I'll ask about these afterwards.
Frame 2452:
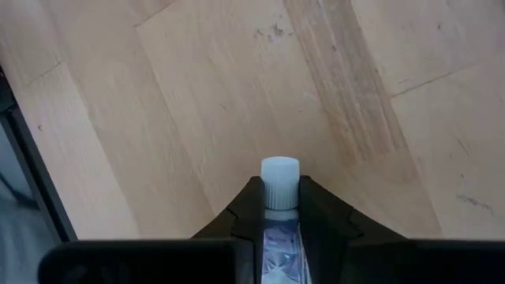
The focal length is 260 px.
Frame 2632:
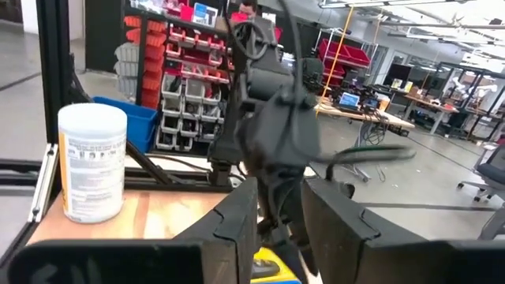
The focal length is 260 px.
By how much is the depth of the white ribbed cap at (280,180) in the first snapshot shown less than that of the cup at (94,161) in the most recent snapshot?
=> 348 mm.
